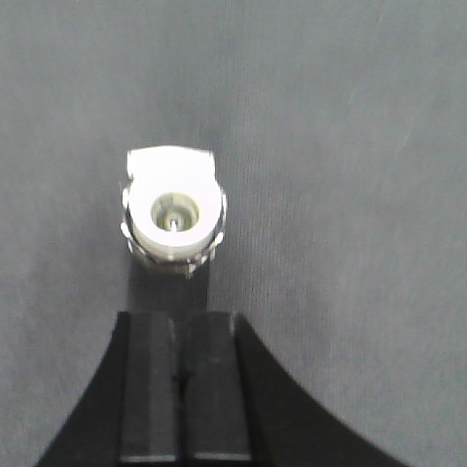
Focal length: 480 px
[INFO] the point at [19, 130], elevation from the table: 0.000 meters
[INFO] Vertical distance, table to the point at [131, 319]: 0.193 meters
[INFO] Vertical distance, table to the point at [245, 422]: 0.215 meters
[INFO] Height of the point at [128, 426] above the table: 0.219 meters
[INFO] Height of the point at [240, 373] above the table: 0.207 meters
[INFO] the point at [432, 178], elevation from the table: 0.000 meters
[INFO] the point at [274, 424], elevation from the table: 0.222 meters
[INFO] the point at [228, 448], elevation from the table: 0.219 meters
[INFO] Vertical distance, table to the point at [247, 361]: 0.207 meters
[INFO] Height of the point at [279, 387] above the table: 0.213 meters
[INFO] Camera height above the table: 0.298 meters
